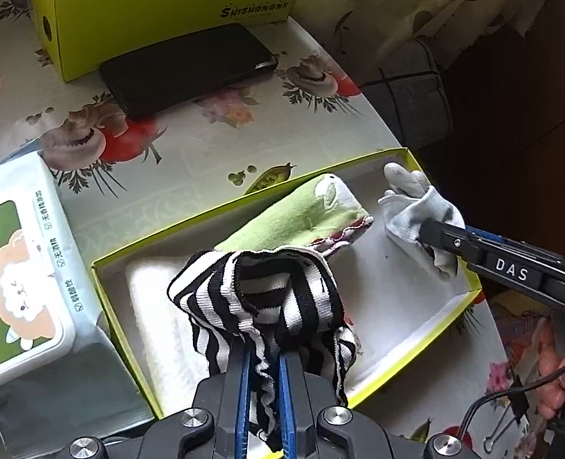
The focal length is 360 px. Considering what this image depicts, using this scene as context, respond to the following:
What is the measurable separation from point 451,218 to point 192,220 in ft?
0.61

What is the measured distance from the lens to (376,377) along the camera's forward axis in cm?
23.1

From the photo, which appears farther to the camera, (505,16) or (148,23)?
(505,16)

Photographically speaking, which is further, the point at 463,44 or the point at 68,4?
the point at 463,44

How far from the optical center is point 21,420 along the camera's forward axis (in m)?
0.13

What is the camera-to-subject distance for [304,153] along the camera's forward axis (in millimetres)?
309

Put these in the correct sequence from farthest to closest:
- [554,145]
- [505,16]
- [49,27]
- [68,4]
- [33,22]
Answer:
1. [554,145]
2. [505,16]
3. [33,22]
4. [49,27]
5. [68,4]

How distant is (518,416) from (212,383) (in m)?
0.40

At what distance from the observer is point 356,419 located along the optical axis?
0.07m

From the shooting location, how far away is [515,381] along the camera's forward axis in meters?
0.31

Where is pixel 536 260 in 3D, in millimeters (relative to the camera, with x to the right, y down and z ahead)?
(132, 13, 149)

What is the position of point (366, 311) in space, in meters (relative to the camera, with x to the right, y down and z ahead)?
(0.067, 0.064, 0.269)

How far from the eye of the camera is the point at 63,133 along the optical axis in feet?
0.78

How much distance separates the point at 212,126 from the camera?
0.939 feet

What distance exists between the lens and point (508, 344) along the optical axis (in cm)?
77.3

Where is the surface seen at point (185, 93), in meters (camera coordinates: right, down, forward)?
(-0.081, -0.118, 0.282)

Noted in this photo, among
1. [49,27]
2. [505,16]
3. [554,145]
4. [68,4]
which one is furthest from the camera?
[554,145]

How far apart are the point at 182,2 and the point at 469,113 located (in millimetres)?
808

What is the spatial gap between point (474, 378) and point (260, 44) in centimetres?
40.2

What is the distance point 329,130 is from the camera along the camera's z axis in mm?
331

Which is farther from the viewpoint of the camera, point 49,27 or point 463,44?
point 463,44

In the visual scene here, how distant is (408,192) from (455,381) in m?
0.18

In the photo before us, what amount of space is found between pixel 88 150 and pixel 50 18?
4.72 inches
